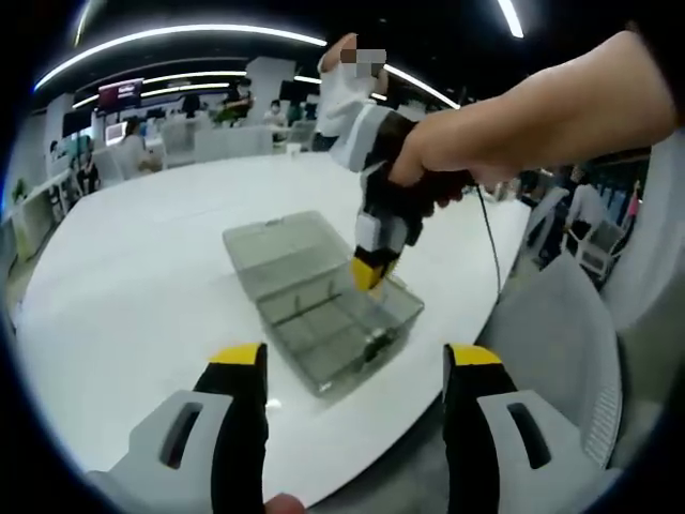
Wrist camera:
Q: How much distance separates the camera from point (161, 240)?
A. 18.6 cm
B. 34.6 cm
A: B
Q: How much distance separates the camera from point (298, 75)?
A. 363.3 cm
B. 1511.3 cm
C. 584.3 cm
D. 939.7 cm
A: A
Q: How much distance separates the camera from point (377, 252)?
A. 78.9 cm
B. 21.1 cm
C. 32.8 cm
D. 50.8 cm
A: B
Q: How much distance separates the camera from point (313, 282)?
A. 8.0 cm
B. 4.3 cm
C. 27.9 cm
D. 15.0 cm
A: C
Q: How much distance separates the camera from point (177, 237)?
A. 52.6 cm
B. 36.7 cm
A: B
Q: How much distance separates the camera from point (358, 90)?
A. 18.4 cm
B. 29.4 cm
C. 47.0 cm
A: A
